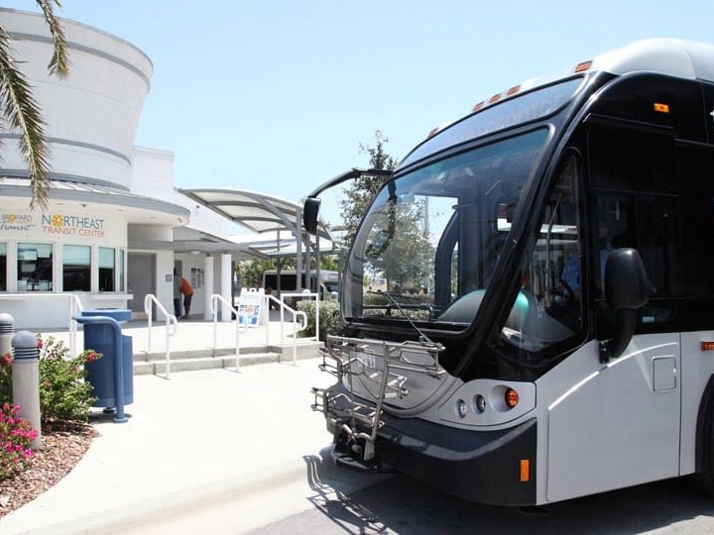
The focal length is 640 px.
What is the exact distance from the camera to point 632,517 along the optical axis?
14.6ft

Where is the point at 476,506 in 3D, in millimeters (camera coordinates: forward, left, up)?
(4801, -899, -1800)

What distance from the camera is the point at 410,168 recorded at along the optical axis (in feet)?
17.5

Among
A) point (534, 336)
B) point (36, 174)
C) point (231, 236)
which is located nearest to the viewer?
point (534, 336)

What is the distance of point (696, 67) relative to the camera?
4626mm

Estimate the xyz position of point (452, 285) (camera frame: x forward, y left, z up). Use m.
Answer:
(4.43, -0.66, -0.13)

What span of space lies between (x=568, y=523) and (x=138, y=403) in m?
5.78

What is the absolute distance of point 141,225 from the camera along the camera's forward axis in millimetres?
21437

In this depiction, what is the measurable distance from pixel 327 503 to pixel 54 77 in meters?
17.6

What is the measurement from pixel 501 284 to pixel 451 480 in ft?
3.91

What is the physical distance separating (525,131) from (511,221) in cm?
68

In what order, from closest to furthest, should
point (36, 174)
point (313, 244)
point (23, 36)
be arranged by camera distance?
point (36, 174) < point (23, 36) < point (313, 244)

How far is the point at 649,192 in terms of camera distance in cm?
430

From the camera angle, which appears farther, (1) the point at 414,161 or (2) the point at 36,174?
(2) the point at 36,174

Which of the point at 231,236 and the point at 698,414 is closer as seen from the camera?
the point at 698,414

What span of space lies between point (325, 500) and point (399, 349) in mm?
1537

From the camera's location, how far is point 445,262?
4.65m

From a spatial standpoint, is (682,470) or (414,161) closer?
(682,470)

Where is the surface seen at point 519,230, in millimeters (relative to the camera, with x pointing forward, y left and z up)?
(3846, -979, 224)

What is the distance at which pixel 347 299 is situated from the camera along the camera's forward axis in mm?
5544

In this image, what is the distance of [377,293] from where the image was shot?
5146 mm

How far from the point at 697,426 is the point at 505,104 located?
2.66 meters

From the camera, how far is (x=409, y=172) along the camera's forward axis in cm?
534
